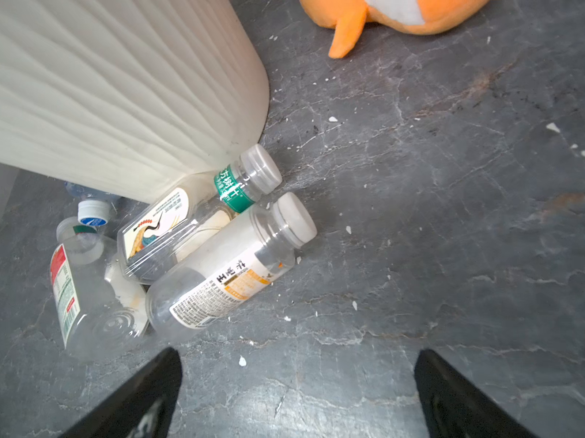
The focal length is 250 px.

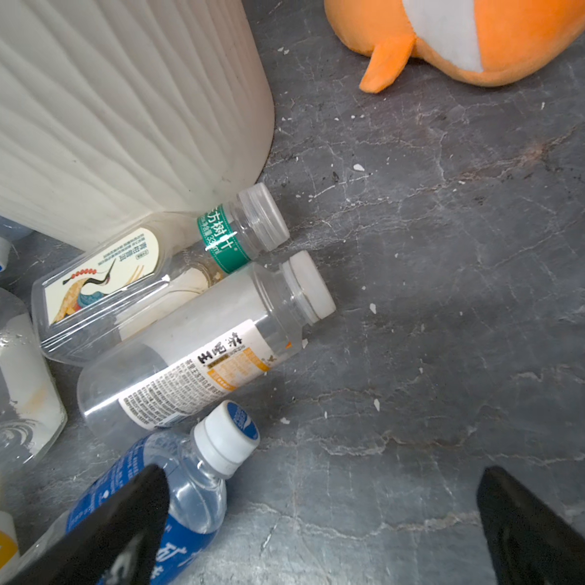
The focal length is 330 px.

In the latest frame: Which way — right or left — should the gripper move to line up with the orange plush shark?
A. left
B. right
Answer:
B
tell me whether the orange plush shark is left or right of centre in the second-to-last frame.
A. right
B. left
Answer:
A
